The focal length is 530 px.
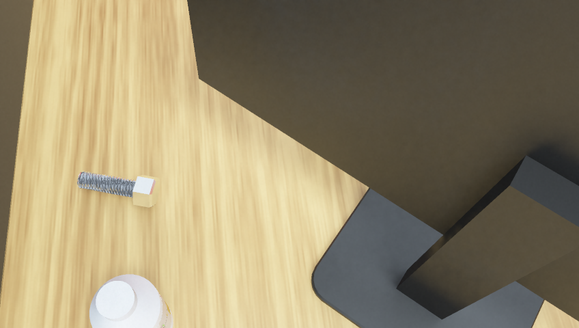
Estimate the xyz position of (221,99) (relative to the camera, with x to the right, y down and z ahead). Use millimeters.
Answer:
(-84, -80, 652)

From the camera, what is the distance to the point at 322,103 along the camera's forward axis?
1.366 ft

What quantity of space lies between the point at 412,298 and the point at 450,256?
138 millimetres

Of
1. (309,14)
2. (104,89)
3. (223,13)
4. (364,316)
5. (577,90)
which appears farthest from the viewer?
(104,89)

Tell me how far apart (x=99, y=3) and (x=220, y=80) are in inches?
12.51

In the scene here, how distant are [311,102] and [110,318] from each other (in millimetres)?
233

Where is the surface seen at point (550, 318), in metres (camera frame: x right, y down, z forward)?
(0.278, 0.164, 0.561)

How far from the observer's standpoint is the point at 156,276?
21.71 inches

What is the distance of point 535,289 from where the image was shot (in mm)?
438

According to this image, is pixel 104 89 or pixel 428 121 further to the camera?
pixel 104 89

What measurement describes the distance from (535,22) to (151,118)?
477 millimetres

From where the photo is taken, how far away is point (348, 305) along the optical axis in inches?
21.34

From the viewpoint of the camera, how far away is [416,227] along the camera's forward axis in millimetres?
585

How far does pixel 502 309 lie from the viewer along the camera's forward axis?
0.551 metres

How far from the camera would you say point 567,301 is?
423 millimetres

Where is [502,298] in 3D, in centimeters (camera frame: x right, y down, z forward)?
(22.6, 14.3, 55.6)

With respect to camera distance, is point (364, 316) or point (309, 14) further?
point (364, 316)

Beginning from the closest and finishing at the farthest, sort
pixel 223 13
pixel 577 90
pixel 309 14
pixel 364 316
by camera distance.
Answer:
pixel 577 90, pixel 309 14, pixel 223 13, pixel 364 316

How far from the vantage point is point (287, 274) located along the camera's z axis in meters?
0.562

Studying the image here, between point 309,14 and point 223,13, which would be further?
point 223,13

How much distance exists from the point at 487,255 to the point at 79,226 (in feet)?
1.361

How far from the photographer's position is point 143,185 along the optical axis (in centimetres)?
56.2

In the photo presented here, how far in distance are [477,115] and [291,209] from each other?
306 mm
